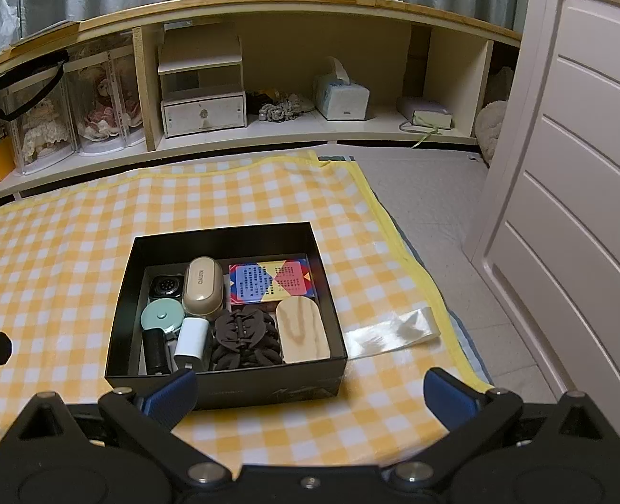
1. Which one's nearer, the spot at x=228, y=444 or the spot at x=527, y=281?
the spot at x=228, y=444
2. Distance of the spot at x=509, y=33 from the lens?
584mm
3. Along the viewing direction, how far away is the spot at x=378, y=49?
816mm
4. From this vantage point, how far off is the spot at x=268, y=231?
389mm
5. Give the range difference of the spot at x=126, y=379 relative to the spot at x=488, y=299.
-212mm
